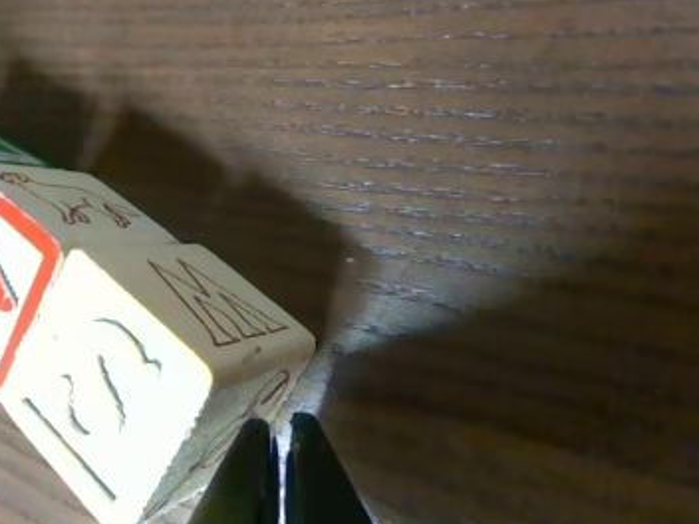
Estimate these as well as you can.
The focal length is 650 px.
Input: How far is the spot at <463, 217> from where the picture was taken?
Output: 9.7 cm
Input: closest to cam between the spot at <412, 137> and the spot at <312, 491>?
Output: the spot at <312, 491>
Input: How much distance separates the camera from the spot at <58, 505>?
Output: 13.0 cm
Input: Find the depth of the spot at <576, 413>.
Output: 9.2 cm
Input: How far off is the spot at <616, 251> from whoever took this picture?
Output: 9.0 cm
